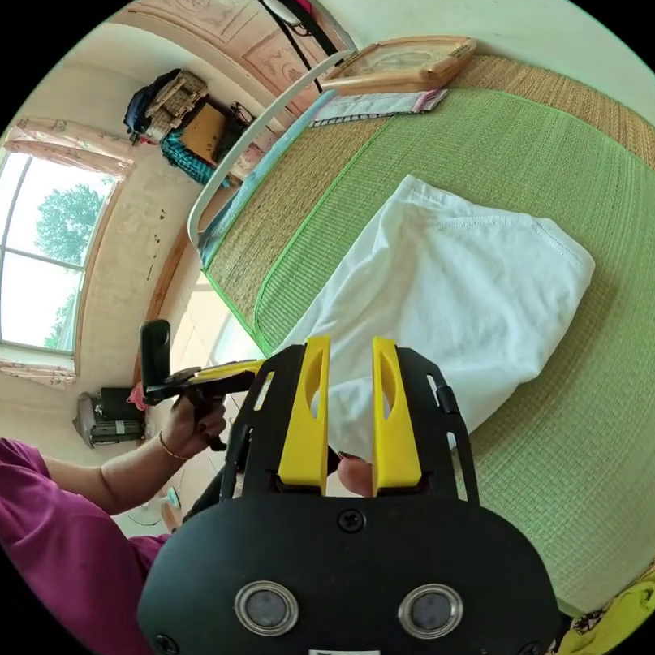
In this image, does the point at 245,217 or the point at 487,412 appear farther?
the point at 245,217

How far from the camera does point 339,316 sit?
0.291m

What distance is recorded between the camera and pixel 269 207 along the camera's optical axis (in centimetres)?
47.1

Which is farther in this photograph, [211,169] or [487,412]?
[211,169]

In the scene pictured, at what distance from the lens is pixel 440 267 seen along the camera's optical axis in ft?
0.789

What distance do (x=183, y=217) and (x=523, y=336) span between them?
110.87 inches

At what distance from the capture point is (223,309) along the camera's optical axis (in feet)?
4.762

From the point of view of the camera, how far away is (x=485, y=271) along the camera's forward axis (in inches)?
8.34

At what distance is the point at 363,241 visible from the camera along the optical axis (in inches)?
11.83

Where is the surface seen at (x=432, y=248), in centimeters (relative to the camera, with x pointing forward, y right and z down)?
(24.8, 12.3, -9.7)

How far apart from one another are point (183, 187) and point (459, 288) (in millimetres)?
2679

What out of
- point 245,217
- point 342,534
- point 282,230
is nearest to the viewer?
point 342,534

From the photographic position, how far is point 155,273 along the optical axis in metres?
2.153

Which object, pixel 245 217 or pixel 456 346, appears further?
pixel 245 217

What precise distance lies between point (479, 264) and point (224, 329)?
1.458m

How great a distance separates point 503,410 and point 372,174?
39.7cm

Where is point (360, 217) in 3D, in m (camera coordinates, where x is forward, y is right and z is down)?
(0.329, 0.048, -0.171)

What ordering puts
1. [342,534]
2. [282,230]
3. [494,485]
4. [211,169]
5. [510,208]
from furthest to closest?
[211,169] > [282,230] > [510,208] > [494,485] > [342,534]

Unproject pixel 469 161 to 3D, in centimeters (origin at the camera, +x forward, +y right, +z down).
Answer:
(24.9, 20.3, -25.7)

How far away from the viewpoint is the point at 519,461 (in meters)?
0.161

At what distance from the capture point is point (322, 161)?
417 mm

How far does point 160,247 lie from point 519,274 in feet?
9.358

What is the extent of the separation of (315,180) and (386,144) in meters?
0.156
